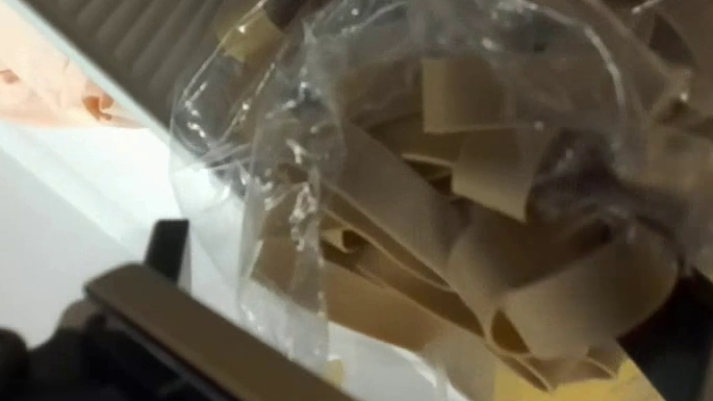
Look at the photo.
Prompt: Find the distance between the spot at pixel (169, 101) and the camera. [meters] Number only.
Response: 0.210

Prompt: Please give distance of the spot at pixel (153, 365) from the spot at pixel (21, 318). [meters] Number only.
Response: 0.406

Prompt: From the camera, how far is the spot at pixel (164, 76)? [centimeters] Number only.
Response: 21.3

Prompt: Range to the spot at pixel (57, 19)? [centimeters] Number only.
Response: 18.9

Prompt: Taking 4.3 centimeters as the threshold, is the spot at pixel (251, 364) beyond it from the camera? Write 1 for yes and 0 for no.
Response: 1

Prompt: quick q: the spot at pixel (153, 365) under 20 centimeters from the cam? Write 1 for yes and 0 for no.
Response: 1

